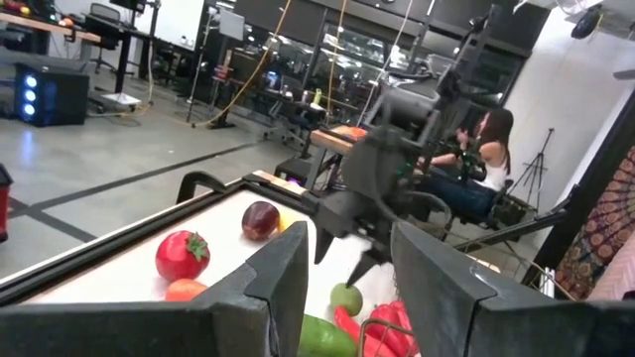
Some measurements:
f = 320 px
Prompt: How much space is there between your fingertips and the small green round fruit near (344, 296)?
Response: 410 mm

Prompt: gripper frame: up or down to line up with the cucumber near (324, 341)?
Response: down

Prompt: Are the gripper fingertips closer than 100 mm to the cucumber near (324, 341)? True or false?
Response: false

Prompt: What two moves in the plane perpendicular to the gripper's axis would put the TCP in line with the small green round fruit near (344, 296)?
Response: right by 25 mm; down by 275 mm

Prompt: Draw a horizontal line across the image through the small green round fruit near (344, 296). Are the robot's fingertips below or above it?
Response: above

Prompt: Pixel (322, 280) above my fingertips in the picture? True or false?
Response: false

